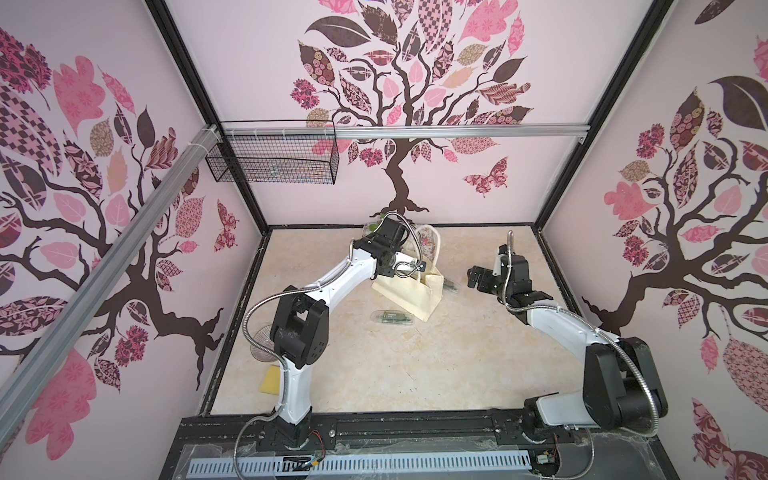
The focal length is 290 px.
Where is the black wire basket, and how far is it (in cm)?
(279, 146), 95.1 cm
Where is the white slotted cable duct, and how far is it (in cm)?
(447, 458), 71.9 cm
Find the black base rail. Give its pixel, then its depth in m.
(421, 433), 0.763 m
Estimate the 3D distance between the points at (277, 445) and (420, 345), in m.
0.46
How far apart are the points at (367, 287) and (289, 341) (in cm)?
52.0
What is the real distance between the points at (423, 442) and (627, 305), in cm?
69.1
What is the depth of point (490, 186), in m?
1.16
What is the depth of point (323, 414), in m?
0.79
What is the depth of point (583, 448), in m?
0.73
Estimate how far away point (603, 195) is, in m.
0.91
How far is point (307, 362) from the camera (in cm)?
52.1
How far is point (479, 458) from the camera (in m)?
0.72
